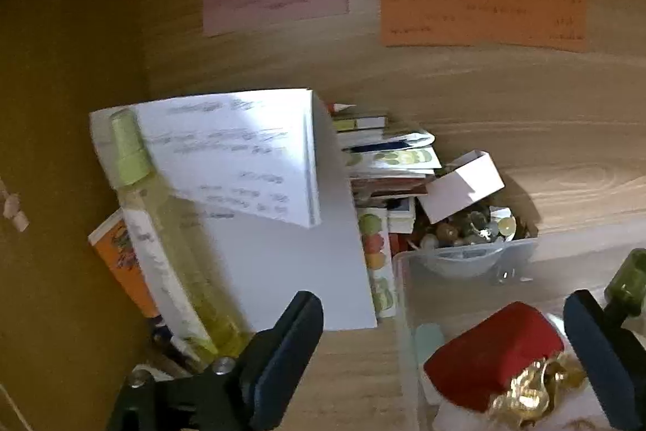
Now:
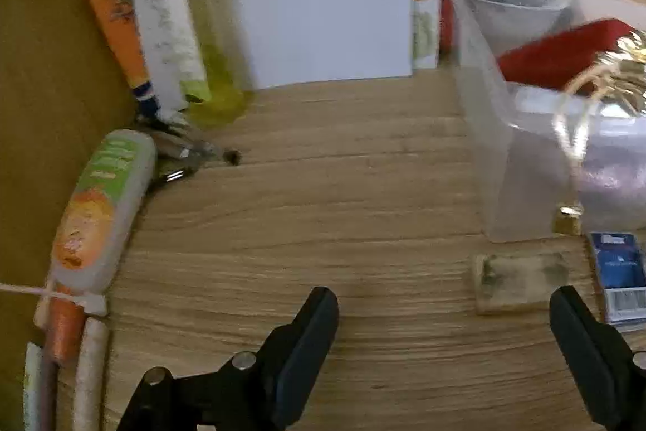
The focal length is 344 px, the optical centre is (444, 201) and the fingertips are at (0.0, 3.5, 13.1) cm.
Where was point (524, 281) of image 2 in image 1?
out of view
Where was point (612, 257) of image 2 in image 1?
out of view
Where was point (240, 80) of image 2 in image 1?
[237, 324]
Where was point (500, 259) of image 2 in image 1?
out of view
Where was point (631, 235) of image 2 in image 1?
out of view
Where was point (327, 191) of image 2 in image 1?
out of view
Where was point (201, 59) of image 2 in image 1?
[204, 326]
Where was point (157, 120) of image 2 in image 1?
[173, 347]
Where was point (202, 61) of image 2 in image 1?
[205, 327]
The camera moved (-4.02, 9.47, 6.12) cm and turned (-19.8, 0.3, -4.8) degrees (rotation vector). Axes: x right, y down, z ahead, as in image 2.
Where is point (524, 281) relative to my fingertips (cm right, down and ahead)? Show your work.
Same point in image 1: out of view, so can't triangulate
Depth ≈ 13.2 cm
Right of the camera ≈ 3.2 cm
Down from the camera ≈ 3.2 cm
From the fingertips = (right, down, depth) - fingertips = (3.2, 3.2, 13.2) - (0.0, 3.5, 13.1) = (3.2, -0.3, 0.1) cm
Would closing now pinch that exact spot? maybe
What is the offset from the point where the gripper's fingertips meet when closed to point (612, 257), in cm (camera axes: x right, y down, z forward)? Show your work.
Same point in image 1: out of view, so can't triangulate
Depth ≈ 14.5 cm
Right of the camera ≈ 7.8 cm
Down from the camera ≈ 2.6 cm
From the fingertips = (right, down, depth) - fingertips = (7.8, 2.6, 14.5) - (0.0, 3.5, 13.1) = (7.8, -0.9, 1.4) cm
Would closing now pinch that exact spot? no
